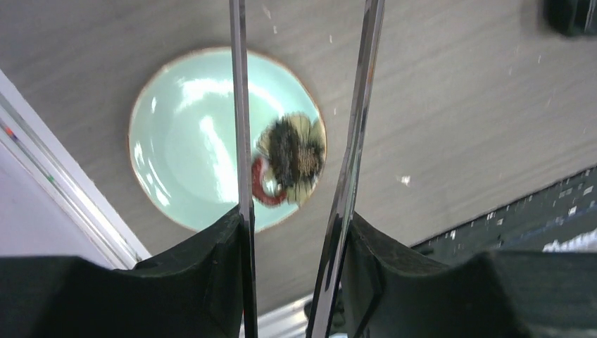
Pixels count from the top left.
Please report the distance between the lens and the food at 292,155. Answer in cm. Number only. 32.8
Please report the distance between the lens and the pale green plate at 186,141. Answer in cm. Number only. 31.3
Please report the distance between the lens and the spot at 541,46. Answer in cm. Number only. 33.3
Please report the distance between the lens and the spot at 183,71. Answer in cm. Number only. 28.0
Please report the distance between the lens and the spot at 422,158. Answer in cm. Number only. 36.7
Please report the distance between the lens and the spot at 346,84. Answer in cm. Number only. 32.2
